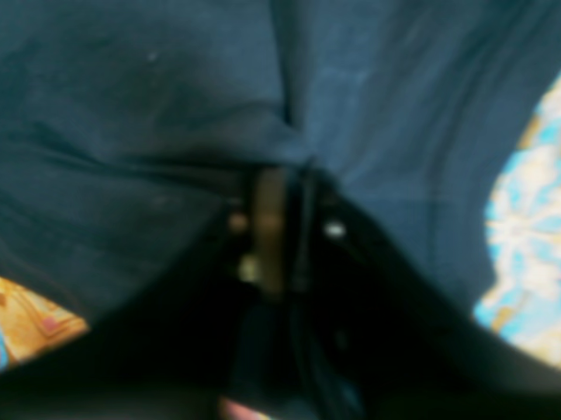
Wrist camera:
Query: What depth would a depth sensor at the camera report for pixel (533, 308)?
Result: 12.6 centimetres
Query: Taking 5 centimetres as the threshold, is pixel (398, 115) beyond it from the camera? (yes/no)
Result: yes
Query: Which is farther out, pixel (63, 247) or pixel (554, 24)?
Result: pixel (63, 247)
Query: Pixel (131, 132) is how far from the camera?
Result: 11.7 centimetres
Query: Which is the far one, pixel (466, 189) or pixel (13, 336)?
Result: pixel (13, 336)
